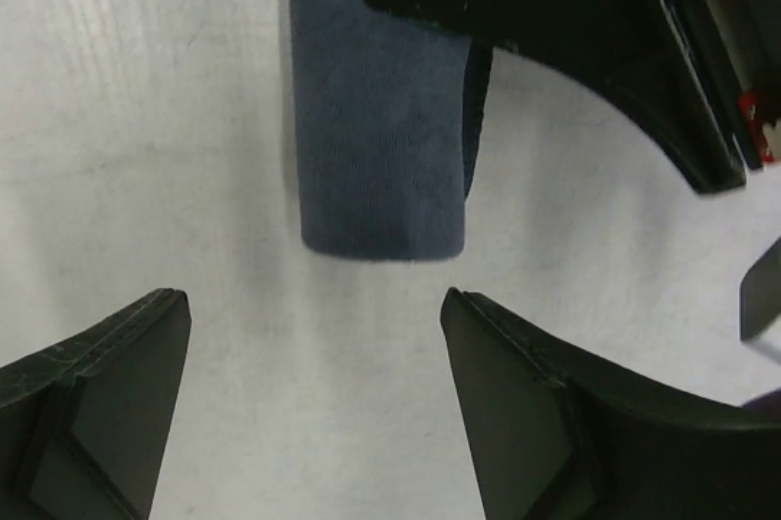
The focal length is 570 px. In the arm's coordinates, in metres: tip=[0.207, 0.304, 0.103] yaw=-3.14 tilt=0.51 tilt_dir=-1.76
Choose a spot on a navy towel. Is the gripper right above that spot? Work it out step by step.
Navy towel: at (378, 139)
Going straight down, the gripper lands at: (284, 184)
Error right in the picture ≈ 0.031 m
Error up in the picture ≈ 0.028 m
Picture right, in the arm's axes = (cos(yaw), sin(yaw)) = (cos(-3.14), sin(-3.14)) = (-1.000, -0.002)
Picture up, in the arm's axes = (-sin(yaw), cos(yaw)) = (0.002, -1.000)
Move = error right × picture right + error up × picture up = 0.031 × (-1.000, -0.002) + 0.028 × (0.002, -1.000) = (-0.031, -0.028) m
New position = tip + move = (0.207, 0.304) + (-0.031, -0.028) = (0.176, 0.276) m
Distance to move = √((-0.031)² + (-0.028)²) = 0.042 m
Lined up (within 0.02 m)? 0.042 ≥ 0.02, so no
